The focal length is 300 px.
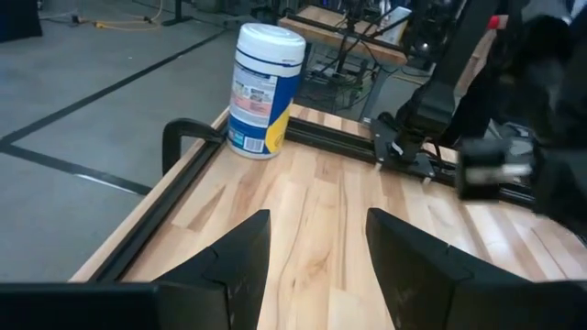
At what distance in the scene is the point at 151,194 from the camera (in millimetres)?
408

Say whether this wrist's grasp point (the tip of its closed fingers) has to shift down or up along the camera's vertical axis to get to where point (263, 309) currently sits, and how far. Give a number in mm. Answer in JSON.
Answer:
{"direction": "down", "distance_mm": 136}

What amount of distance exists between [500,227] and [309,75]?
2550 millimetres

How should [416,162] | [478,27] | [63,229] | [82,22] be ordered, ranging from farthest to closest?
1. [82,22]
2. [63,229]
3. [416,162]
4. [478,27]

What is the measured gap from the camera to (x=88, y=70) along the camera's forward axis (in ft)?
8.29

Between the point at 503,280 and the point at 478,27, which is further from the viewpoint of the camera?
the point at 478,27

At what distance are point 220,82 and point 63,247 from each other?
2077 mm

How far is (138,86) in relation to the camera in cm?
249.3

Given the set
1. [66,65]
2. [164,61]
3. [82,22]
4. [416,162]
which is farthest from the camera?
[82,22]

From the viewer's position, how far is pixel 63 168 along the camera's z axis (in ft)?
5.16

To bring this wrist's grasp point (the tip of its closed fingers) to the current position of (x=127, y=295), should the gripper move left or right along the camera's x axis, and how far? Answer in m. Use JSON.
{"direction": "left", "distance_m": 0.030}

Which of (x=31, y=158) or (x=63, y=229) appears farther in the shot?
(x=31, y=158)

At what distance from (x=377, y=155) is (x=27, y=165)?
181.6cm

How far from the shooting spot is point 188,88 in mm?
2668

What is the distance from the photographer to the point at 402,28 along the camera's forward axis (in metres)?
1.79

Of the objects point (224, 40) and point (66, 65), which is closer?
point (66, 65)

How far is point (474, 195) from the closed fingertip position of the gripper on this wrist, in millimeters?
186

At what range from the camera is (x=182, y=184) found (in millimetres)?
438

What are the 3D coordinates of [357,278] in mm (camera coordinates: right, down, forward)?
(81, 144, 387)

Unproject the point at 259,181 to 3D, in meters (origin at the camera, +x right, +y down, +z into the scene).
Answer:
(-0.061, 0.024, 0.498)

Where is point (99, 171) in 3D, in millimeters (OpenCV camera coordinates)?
(-1072, 22, 1614)

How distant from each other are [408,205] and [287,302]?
309mm

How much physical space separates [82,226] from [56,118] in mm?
1009

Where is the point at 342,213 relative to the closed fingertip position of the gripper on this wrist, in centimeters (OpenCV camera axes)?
(6.6, 5.4, 37.4)

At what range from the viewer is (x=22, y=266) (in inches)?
44.32

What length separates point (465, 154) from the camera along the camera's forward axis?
21.3cm

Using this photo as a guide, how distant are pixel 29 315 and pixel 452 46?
1.968 feet
